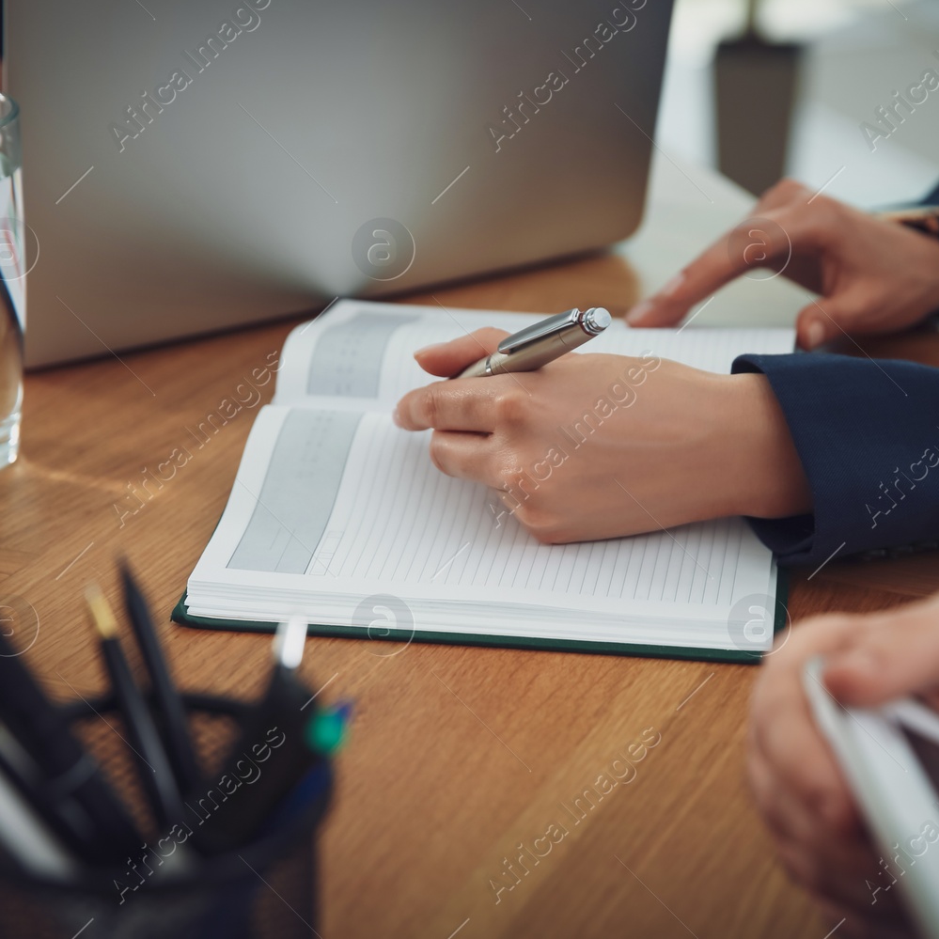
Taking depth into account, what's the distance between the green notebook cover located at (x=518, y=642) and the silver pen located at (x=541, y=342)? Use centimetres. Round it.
12 centimetres
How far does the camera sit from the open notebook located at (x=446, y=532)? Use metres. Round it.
0.62 metres
